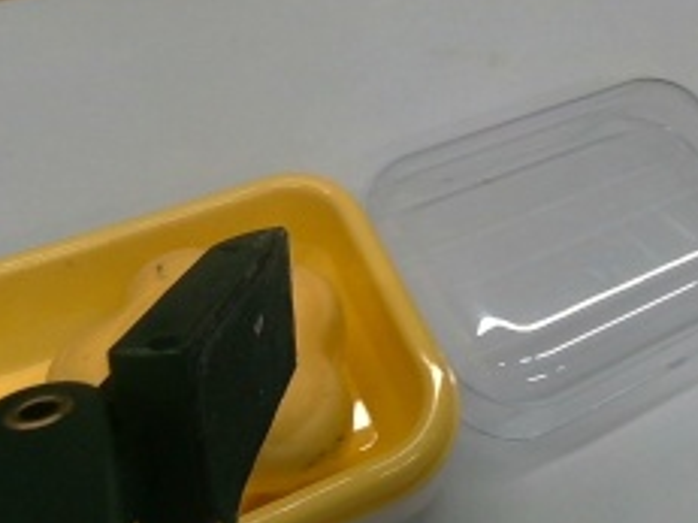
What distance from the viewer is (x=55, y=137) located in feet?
0.832

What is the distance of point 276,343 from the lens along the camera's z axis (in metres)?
0.091

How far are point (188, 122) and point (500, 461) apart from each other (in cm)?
16.7

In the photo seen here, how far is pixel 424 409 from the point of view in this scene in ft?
0.472

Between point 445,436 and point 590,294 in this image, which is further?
point 590,294

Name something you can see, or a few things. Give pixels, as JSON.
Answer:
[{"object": "yellow box", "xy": [412, 303]}, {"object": "clear plastic lid", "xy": [593, 243]}]

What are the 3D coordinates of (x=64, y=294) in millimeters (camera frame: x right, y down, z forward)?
(-72, 8, 180)

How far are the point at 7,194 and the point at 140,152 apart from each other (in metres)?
0.044

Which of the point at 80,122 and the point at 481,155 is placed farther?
the point at 80,122

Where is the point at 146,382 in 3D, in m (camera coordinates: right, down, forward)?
(-0.020, 0.012, 0.068)

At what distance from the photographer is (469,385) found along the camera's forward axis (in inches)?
7.23

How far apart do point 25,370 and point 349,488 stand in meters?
0.100

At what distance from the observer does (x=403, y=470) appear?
0.449ft

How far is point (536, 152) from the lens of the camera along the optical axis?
23.5 centimetres

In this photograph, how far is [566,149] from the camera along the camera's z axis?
0.771 feet

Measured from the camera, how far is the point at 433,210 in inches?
8.74

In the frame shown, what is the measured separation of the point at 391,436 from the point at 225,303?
0.293ft

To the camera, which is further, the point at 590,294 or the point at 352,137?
the point at 352,137
